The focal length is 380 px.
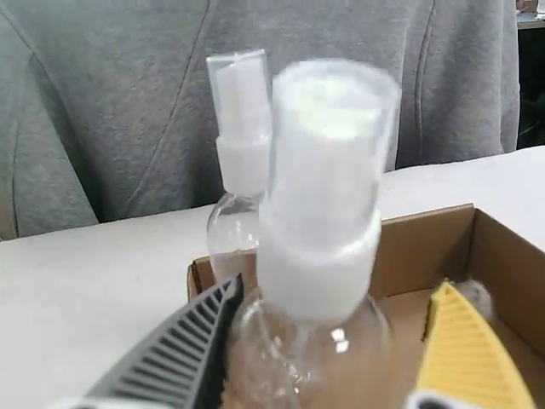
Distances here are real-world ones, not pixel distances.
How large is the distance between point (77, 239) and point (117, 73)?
14.3 centimetres

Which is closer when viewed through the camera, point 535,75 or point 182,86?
point 182,86

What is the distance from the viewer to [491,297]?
9.61 inches

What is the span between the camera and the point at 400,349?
22.5 centimetres

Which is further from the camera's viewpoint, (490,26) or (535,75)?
(535,75)

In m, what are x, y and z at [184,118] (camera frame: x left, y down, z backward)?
(0.079, -0.077, -0.337)

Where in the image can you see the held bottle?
(328, 196)

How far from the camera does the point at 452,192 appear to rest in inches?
14.07

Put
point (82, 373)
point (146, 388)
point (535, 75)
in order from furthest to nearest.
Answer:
point (535, 75)
point (82, 373)
point (146, 388)

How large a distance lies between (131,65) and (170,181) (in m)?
0.11

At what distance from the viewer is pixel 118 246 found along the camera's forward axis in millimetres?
314

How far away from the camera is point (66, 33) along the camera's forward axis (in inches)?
11.72

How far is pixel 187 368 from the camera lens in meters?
0.09

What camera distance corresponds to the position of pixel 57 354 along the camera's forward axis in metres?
0.23

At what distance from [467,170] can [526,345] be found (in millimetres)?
213

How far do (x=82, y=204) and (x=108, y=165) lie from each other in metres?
0.04

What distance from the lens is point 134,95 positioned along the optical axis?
32.6cm

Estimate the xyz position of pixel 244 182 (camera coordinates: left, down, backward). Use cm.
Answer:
(1.2, -0.9, -16.0)

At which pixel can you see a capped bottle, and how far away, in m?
(243,162), 0.154 m
